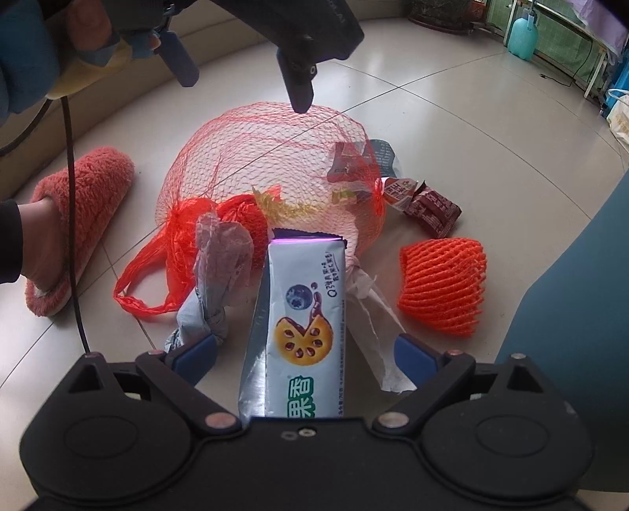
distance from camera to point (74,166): 279 millimetres.
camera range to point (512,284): 280 millimetres.
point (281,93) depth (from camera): 474 millimetres.
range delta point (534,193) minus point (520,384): 275 millimetres.
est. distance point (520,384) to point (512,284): 263 millimetres.
